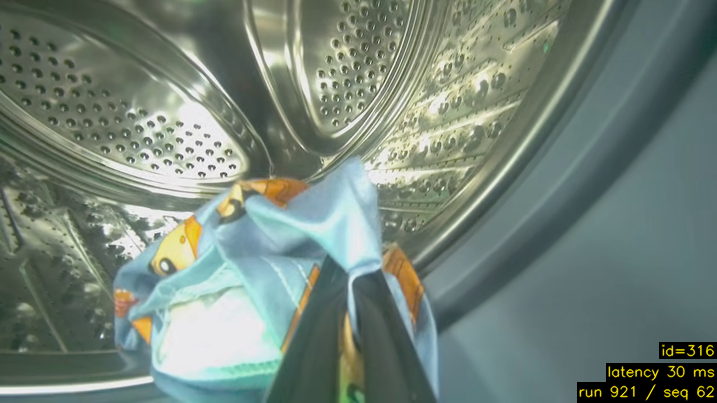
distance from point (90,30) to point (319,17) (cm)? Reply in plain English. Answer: About 21.3 centimetres apart.
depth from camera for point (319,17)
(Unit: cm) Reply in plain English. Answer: The depth is 27.4 centimetres.
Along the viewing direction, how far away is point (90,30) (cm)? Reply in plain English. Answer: About 22.9 centimetres from the camera.
